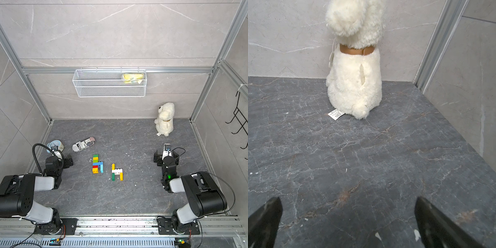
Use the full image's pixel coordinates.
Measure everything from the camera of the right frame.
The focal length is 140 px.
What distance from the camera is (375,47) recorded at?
0.280 m

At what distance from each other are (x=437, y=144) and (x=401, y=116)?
9.2 centimetres

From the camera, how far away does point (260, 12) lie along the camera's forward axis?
0.294 m

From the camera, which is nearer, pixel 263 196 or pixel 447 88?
pixel 263 196

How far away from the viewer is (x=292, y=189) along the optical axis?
0.564 ft

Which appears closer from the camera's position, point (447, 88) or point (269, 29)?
point (269, 29)

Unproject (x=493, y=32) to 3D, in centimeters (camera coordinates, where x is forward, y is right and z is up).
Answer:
(35.6, 26.5, 19.0)

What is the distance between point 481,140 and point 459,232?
35.9cm

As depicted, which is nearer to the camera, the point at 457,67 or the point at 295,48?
the point at 295,48

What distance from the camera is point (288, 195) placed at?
166 millimetres

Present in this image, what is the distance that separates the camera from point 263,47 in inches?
12.93

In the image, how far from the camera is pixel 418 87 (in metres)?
0.517

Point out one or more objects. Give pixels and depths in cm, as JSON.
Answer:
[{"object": "white plush toy", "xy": [354, 82], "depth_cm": 25.8}]

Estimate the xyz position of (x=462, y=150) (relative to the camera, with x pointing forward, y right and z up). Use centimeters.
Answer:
(30.4, 17.3, -4.9)

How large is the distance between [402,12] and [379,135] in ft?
1.043

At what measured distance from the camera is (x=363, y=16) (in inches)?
7.87

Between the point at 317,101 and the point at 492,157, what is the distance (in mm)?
406

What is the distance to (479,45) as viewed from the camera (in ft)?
1.248
